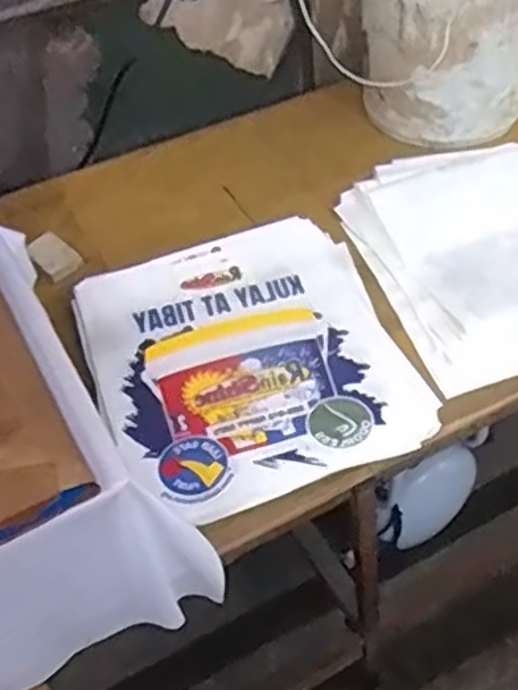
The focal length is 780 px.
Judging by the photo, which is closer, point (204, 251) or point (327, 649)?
point (204, 251)

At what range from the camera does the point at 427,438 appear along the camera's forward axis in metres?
0.850

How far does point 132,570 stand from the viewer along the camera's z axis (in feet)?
2.459

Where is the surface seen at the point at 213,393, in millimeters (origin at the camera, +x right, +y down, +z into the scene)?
(-53, 58, 927)

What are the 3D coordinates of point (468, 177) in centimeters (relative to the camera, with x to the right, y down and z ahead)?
(31.1, -24.7, 115.8)

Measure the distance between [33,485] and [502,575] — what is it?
3.820 ft

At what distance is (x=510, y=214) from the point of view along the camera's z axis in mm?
1094

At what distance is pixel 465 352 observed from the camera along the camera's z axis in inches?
37.56

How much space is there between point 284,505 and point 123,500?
0.203 metres

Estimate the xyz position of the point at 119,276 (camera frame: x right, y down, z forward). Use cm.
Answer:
(-18.1, -8.8, 104.8)

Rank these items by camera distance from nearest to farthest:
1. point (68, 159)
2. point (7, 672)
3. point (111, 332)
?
point (7, 672) → point (111, 332) → point (68, 159)

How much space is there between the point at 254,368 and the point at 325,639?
1.665ft

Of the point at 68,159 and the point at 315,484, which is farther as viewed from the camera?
the point at 68,159

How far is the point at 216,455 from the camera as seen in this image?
86.2 centimetres

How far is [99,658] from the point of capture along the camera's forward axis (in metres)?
1.462

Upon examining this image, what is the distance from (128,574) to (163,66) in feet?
2.879

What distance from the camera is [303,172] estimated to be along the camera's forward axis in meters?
1.268

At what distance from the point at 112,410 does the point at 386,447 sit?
318mm

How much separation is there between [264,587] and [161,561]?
94.0 cm

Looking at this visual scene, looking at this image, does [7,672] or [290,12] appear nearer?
[7,672]

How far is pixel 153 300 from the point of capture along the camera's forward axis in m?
1.028

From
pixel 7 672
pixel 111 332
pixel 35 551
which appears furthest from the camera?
pixel 111 332

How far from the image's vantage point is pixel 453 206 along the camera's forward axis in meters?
1.113
